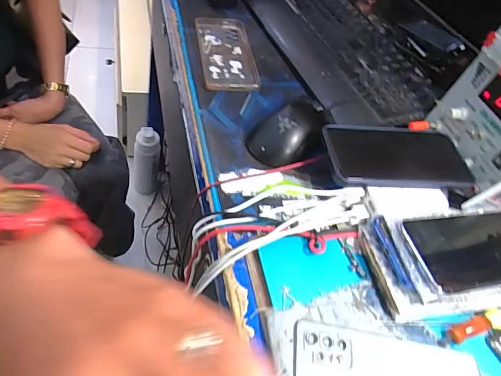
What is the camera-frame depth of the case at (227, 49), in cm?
56.5
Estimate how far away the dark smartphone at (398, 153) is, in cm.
41.7
